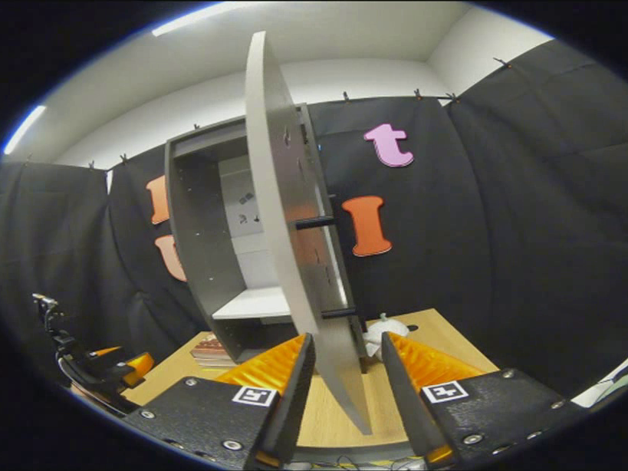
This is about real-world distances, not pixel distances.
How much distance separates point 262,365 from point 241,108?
48.19 inches

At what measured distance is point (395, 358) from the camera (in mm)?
104

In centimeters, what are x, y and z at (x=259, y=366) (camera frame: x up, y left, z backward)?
(-7.4, 3.0, -9.8)

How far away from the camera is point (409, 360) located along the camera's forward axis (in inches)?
3.75

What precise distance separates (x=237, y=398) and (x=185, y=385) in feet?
0.085

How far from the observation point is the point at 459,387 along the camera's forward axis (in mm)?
54

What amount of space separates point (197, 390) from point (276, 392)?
3.4cm

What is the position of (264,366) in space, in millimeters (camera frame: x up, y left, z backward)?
(-74, 28, -98)

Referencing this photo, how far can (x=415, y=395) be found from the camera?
6.2 cm

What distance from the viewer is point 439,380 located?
0.225ft

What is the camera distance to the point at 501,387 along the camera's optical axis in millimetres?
43

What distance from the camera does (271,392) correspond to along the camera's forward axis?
68 millimetres

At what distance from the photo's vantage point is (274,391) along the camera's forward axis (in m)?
0.069

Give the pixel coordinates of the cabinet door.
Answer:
(294, 251)
